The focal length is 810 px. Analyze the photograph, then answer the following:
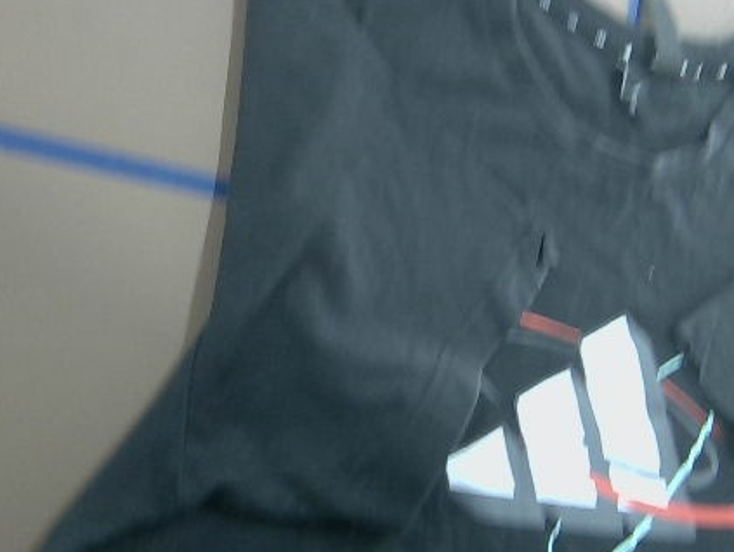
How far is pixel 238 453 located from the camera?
0.35 metres

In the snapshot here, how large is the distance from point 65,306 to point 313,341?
10.7cm

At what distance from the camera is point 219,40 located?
37.4cm

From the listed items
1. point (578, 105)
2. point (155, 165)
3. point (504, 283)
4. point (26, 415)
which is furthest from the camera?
point (578, 105)

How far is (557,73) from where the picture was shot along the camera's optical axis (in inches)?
17.59

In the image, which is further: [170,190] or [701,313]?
[701,313]

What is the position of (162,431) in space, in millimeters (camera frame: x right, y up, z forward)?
(-86, -65, 341)

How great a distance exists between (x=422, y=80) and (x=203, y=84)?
0.11 meters

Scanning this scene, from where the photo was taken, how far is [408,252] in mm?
394

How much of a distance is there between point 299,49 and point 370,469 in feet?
0.65

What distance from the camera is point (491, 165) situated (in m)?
0.42

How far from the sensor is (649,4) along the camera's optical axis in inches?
19.01

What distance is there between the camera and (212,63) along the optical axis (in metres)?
0.37

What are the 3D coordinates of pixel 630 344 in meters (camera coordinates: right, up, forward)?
(0.146, -0.038, 0.449)

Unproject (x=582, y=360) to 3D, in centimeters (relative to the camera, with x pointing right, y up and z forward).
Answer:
(11.5, -4.5, 43.4)

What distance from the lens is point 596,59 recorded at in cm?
45.9

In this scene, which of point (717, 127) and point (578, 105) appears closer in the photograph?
point (578, 105)

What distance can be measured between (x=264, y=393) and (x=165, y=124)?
0.13 m

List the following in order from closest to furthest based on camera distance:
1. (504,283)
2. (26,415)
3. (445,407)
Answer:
(26,415) < (445,407) < (504,283)

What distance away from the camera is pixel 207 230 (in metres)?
0.36

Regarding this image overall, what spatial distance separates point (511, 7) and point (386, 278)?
16.8cm

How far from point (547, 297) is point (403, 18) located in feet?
0.54

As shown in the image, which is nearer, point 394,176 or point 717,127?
point 394,176
